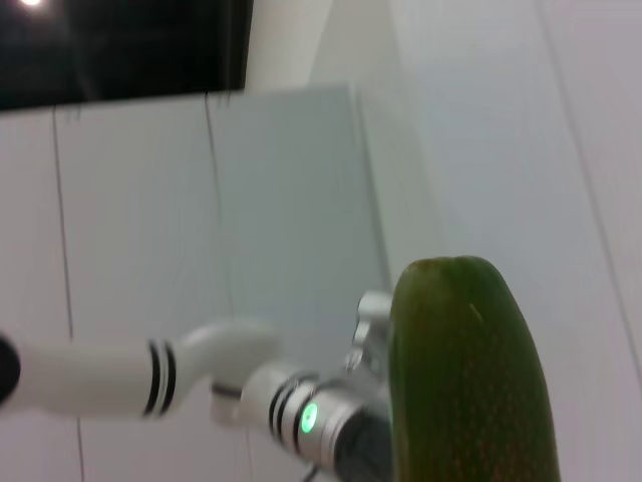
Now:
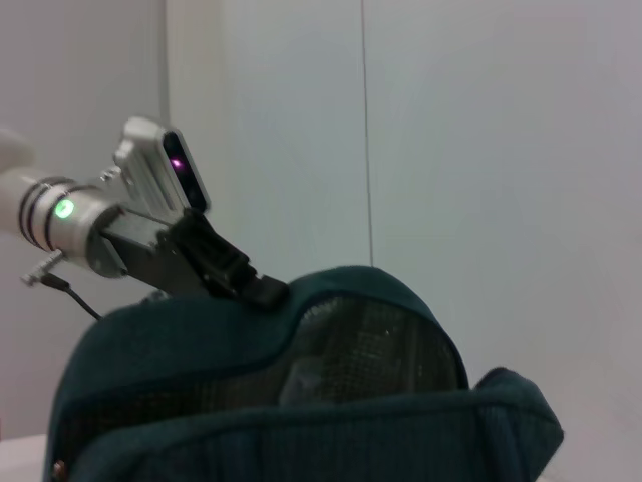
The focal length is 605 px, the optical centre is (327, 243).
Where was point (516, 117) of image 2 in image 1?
out of view
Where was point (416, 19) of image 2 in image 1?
out of view
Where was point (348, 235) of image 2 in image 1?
[619, 391]
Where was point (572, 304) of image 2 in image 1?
out of view
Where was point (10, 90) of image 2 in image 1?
[250, 257]
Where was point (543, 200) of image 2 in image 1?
out of view
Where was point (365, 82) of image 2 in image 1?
[607, 207]
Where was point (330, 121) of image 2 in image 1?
[569, 253]
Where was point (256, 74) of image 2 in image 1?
[473, 209]
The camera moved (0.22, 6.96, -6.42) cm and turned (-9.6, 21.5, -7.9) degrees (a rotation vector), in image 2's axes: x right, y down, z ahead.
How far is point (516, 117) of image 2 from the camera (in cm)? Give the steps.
Same point in image 1: out of view, so can't triangulate
Depth by eye ≈ 54.3 cm
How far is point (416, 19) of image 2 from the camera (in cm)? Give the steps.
Same point in image 1: out of view, so can't triangulate
Depth by eye ≈ 64.2 cm
